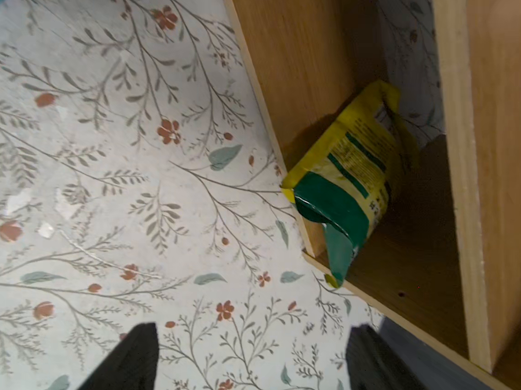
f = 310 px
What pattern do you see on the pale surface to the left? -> It has a print of thin branching stems with leaves and small reddish-orange flowers.
How far does the point seen at x=349, y=176 sit to either side of the jaws? Reply in plain English. -> For the fingers to line up with the point seen at x=349, y=176, the hand should shift 7.5 centimetres to the right.
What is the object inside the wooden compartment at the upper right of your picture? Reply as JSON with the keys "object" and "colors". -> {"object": "packet", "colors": ["yellow", "green"]}
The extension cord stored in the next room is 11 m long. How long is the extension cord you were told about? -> The extension cord is 11 m long.
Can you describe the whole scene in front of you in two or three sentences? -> I'm looking at a pale surface covered in a floral print, with a light wooden shelf unit or box on the right. A shiny yellow and green packet sits inside one of its compartments. Two dark gripper fingers show at the bottom edge of my view.
What's the approach-axis offset to the point seen at x=349, y=176 from the fingertips? Reply in plain English. -> Measured along the approach axis, the fingertips are short of the point seen at x=349, y=176 by 16.8 centimetres.
